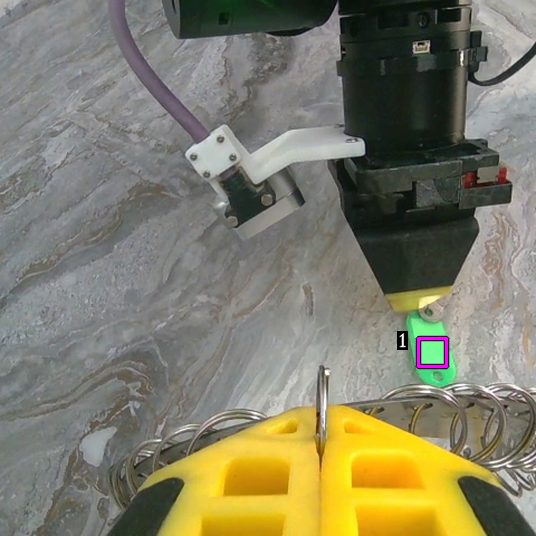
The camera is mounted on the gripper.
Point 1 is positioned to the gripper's right.
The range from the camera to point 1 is 9.6 inches.
